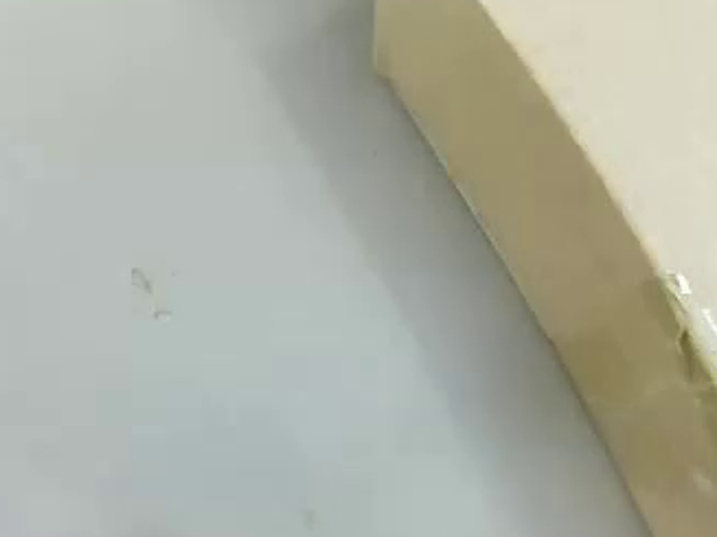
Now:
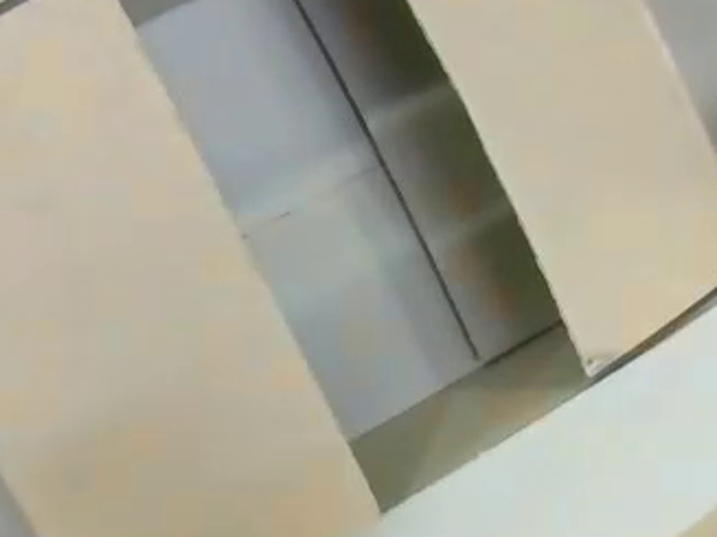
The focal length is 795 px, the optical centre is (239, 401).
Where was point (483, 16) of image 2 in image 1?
out of view
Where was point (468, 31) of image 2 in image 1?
out of view
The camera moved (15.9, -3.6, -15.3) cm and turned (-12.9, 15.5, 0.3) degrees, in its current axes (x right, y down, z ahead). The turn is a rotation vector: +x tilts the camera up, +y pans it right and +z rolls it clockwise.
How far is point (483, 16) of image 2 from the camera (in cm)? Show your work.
In image 1: out of view, so can't triangulate
Depth ≈ 29.2 cm
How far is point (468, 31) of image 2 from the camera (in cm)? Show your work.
In image 1: out of view, so can't triangulate
Depth ≈ 29.1 cm
